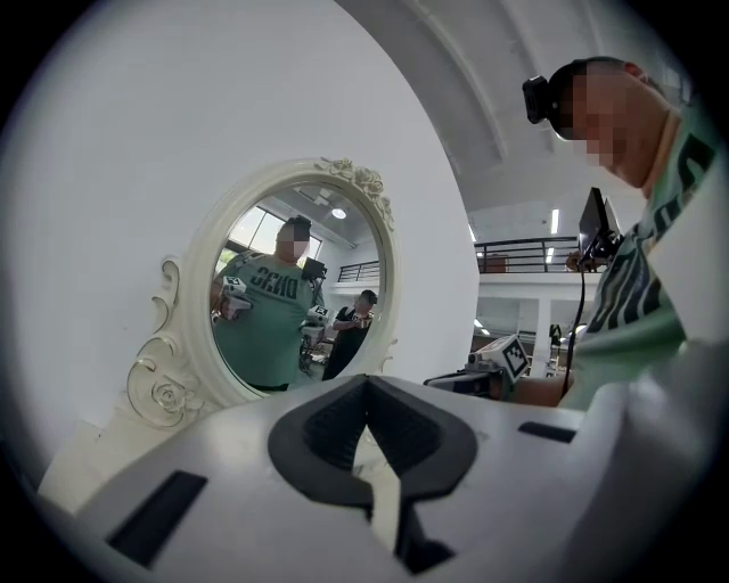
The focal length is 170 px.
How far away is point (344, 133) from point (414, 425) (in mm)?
646

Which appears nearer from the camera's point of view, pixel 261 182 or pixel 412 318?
pixel 261 182

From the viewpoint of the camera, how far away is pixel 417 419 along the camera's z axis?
6.4 centimetres

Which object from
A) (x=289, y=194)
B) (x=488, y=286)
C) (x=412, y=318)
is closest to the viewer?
(x=289, y=194)

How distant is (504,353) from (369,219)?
1.552ft

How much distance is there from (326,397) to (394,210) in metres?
0.61

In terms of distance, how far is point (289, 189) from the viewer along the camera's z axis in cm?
33.5

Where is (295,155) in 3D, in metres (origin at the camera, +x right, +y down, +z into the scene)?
(-0.158, -0.320, 0.320)

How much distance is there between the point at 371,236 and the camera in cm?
52.4

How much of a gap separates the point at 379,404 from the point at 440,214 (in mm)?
1032

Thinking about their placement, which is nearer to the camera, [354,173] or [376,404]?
[376,404]

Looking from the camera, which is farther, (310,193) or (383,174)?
(383,174)

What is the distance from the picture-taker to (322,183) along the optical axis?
38.4 cm

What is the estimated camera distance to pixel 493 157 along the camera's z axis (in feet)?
10.75

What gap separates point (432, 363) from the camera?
2.728 ft

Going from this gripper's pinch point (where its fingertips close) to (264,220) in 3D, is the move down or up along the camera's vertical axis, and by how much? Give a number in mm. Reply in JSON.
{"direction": "up", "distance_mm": 206}

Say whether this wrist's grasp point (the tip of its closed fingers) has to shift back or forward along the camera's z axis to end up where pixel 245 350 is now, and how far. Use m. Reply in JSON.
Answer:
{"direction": "forward", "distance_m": 0.191}

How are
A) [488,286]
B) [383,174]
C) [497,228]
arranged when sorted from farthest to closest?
[497,228] → [488,286] → [383,174]

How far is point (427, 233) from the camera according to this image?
29.58 inches

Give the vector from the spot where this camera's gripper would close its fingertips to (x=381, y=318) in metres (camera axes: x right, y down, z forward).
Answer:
(0.047, 0.027, 0.433)

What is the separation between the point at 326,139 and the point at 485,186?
562.3cm

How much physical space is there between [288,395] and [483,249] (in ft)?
15.28

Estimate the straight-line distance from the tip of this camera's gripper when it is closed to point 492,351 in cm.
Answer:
24.1

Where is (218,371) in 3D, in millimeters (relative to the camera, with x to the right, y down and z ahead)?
(-268, 145, 245)

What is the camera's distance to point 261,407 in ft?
0.20

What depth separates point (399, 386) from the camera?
0.09m

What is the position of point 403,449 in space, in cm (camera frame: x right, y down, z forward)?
(2.1, 8.1, 7.0)
